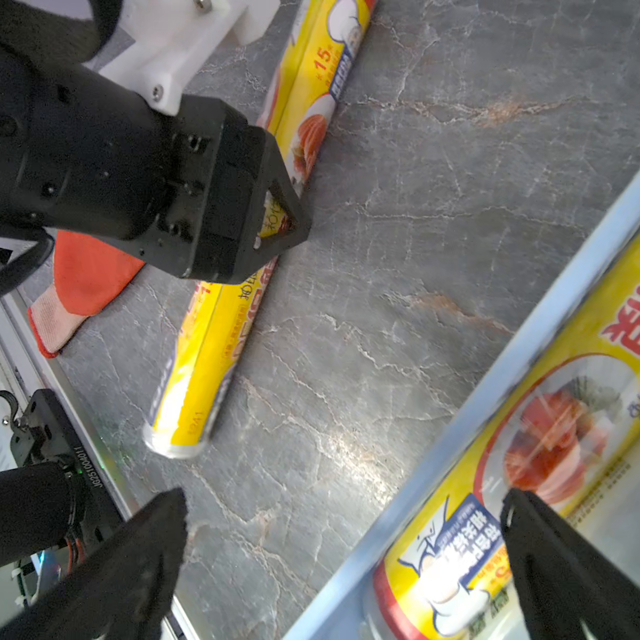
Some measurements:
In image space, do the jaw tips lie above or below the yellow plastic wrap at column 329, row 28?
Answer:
below
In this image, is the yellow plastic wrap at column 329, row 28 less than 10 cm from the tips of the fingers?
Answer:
nope
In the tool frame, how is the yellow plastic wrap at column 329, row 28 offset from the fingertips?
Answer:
0.8 cm to the left / 13.2 cm up / 18.7 cm forward
